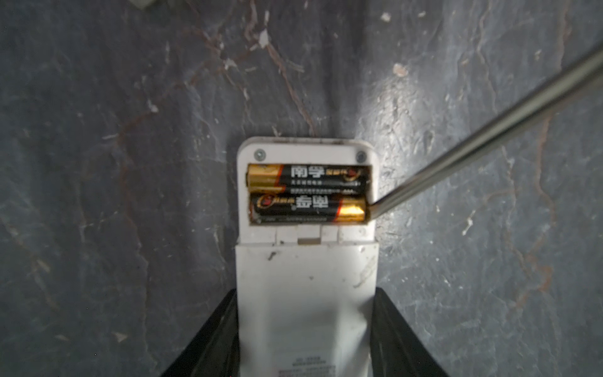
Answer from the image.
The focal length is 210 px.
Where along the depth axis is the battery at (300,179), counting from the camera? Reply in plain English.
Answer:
Around 7.4 cm.
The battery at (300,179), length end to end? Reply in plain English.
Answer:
It's 4.4 cm long.
